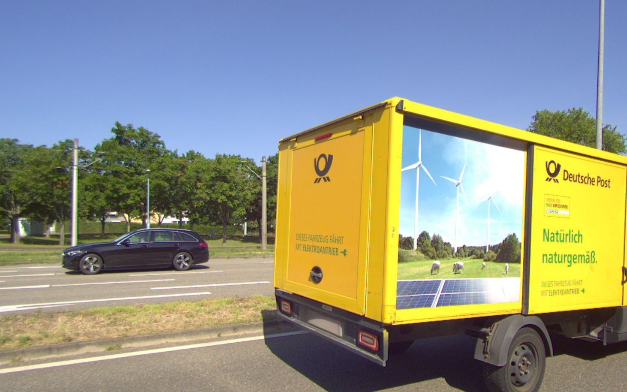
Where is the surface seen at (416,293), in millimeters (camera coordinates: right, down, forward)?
(740, 668, 2994)

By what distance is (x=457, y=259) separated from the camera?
10.3 feet

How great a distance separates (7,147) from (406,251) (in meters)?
48.7

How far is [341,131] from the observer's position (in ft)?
8.81

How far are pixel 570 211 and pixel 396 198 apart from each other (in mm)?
2094

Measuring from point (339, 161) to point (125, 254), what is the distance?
12830mm

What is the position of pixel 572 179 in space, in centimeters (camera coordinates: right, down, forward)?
(242, -15, 396)

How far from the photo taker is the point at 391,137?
292 centimetres

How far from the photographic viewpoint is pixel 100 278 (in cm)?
1122

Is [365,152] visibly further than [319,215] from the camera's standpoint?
Yes

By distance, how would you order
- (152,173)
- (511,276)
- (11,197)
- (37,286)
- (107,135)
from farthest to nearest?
1. (11,197)
2. (107,135)
3. (152,173)
4. (37,286)
5. (511,276)

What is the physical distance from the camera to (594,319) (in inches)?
165

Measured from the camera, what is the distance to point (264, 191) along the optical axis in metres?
2.41

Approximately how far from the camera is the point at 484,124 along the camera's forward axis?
10.9 feet

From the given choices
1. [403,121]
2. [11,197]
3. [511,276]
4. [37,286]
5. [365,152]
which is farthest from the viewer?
[11,197]

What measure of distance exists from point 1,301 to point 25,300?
0.36 m

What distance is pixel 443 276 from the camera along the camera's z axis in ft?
10.2

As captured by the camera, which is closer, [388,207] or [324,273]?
[324,273]

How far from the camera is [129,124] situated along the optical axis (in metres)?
39.5

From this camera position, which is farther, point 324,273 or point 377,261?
point 377,261

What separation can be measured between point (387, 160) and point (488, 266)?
125cm

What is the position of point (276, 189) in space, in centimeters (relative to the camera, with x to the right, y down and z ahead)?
(-21, -3, 244)

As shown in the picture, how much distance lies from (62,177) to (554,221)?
4578 centimetres
